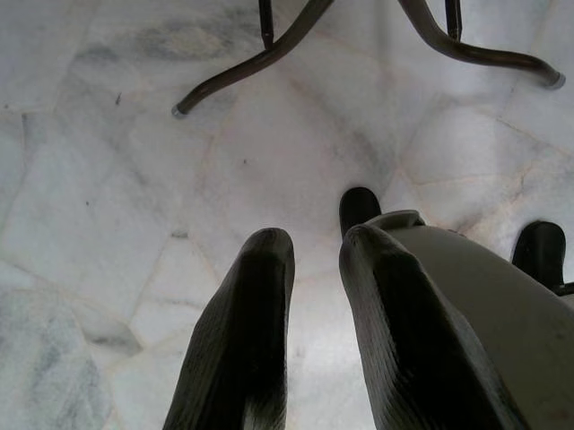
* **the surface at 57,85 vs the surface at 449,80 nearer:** The surface at 449,80.
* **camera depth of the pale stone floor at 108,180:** 71 cm.
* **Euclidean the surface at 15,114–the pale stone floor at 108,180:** 25 cm.
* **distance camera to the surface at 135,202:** 70 cm.
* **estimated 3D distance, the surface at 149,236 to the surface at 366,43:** 53 cm.
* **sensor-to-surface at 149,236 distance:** 70 cm.
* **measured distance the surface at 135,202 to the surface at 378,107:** 49 cm.
